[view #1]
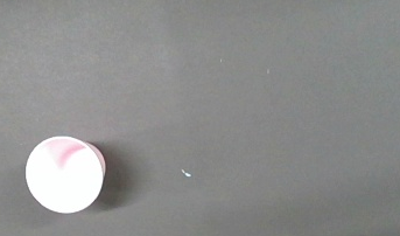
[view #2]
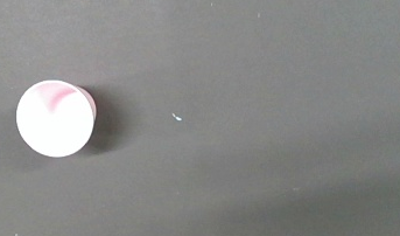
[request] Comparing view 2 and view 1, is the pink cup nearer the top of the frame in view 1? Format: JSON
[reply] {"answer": "no"}
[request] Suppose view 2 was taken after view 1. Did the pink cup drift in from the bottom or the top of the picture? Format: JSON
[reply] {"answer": "the bottom"}
